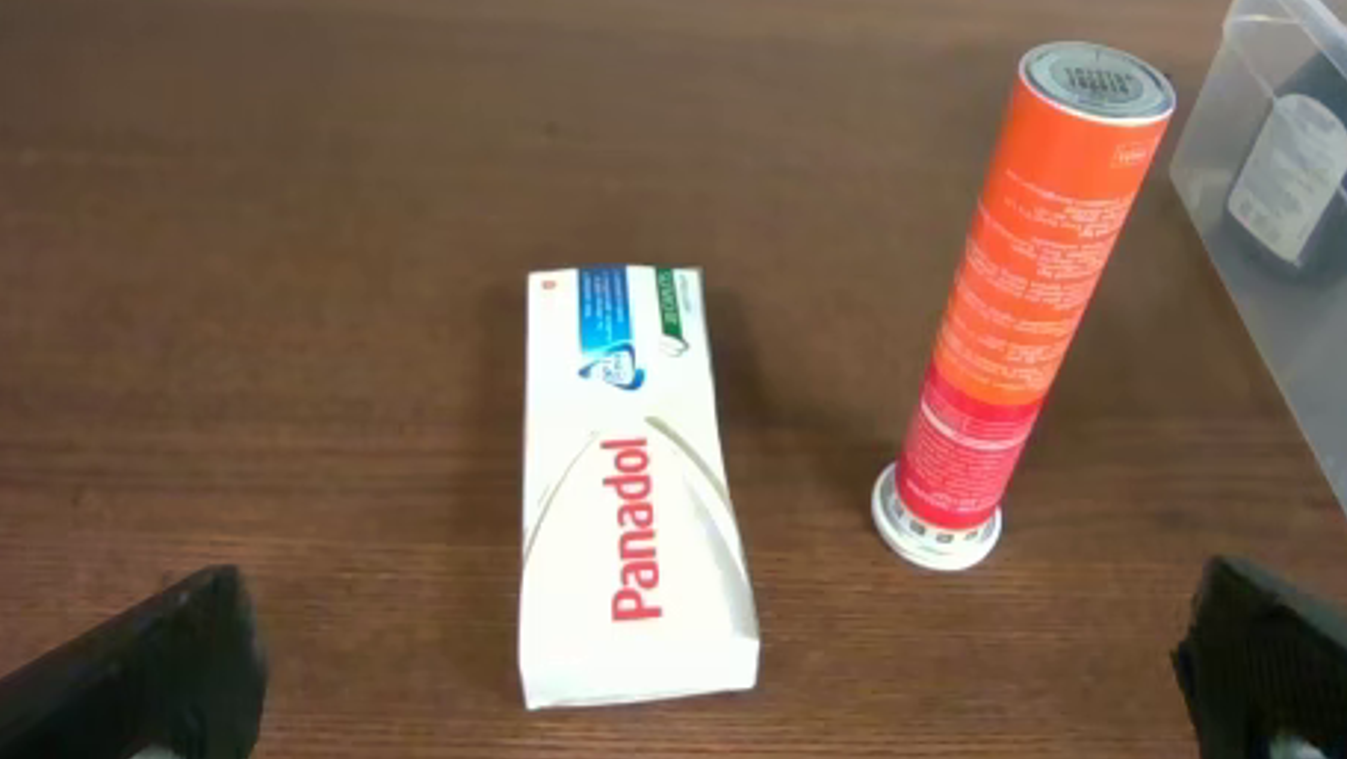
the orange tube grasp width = 3cm
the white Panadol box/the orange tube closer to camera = the orange tube
